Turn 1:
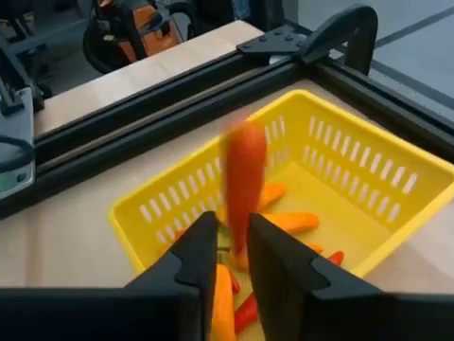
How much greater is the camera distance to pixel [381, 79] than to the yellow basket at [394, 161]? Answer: ~149.4 cm
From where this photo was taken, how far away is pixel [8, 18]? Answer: ~236.8 cm
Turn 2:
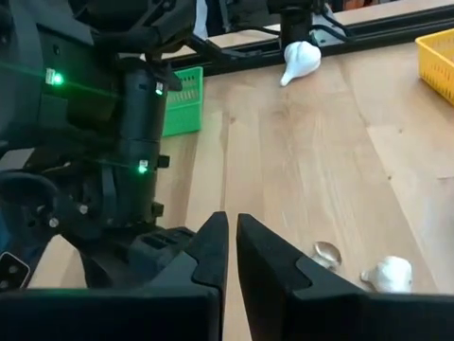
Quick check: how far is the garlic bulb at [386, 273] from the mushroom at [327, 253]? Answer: ~4.9 cm
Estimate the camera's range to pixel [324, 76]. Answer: ~52.9 cm
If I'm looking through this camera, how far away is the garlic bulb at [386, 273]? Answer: ~25.7 cm
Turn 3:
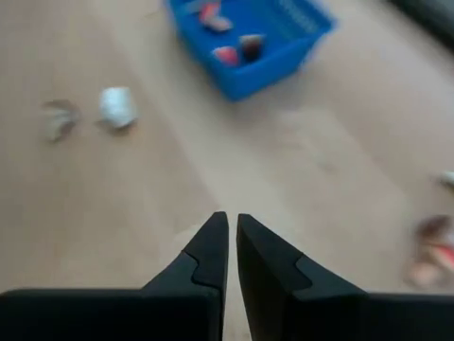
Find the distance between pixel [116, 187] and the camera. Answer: ~26.6 cm
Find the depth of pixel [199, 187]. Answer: ~26.9 cm
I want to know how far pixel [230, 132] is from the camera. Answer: ~29.3 cm
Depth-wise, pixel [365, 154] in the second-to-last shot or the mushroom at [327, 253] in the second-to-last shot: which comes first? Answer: the mushroom at [327, 253] in the second-to-last shot
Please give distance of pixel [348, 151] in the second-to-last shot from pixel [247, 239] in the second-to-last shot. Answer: ~34.6 cm
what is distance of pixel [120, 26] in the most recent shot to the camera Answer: ~34.8 cm
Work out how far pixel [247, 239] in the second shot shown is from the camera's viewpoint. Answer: ~8.8 cm
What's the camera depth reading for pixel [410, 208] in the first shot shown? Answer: ~18.0 cm
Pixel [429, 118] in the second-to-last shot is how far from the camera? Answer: ~41.3 cm
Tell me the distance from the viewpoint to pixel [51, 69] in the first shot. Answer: ~245.6 cm
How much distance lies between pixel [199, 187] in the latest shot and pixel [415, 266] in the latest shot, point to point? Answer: ~18.3 cm
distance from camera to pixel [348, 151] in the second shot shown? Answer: ~39.8 cm
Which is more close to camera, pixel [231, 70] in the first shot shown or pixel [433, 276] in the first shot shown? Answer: pixel [433, 276] in the first shot shown
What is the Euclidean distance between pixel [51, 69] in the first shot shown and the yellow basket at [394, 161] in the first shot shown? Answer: ~288.6 cm
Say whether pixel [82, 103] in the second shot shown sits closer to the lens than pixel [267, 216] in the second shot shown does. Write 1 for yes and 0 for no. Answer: 1
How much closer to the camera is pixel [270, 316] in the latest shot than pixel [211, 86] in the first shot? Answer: 25.9 cm
